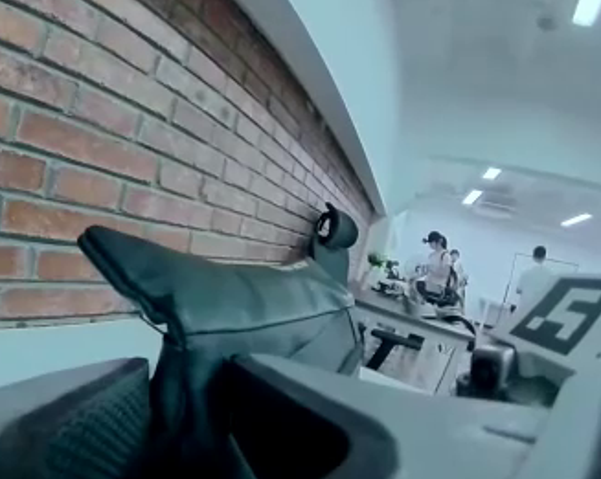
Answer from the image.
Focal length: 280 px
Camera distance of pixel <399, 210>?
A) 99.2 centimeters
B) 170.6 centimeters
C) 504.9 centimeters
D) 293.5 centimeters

D) 293.5 centimeters

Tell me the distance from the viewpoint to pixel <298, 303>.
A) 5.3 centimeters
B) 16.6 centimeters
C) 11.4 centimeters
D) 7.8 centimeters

B) 16.6 centimeters

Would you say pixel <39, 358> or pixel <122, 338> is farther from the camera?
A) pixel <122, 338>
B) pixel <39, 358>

A) pixel <122, 338>

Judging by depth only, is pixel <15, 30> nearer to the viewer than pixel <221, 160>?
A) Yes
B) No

A) Yes

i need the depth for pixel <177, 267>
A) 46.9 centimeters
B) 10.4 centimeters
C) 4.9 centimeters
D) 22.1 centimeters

B) 10.4 centimeters

